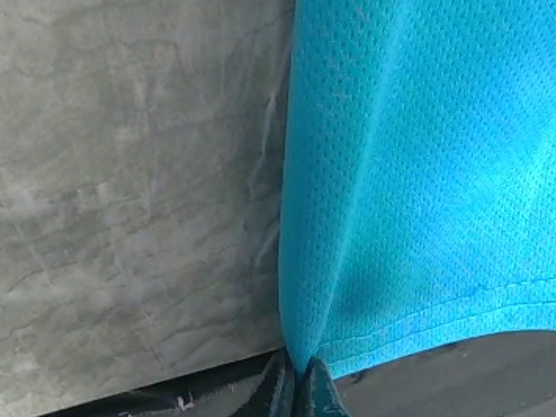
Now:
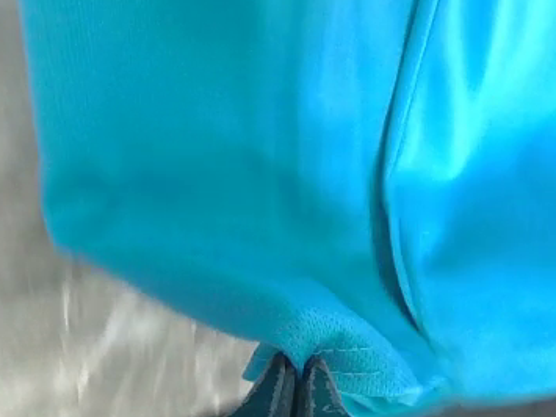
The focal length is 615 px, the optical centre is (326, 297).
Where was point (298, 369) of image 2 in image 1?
on the gripper
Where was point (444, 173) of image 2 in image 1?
out of view
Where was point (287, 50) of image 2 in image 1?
out of view
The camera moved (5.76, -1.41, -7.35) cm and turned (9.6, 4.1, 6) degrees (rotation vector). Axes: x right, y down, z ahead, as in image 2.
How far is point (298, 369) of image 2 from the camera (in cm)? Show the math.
Same point in image 1: it moves with the camera, so can't triangulate
Depth ~ 13.6 cm
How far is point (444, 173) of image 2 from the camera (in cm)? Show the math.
Same point in image 1: out of view, so can't triangulate
Depth ~ 23.0 cm
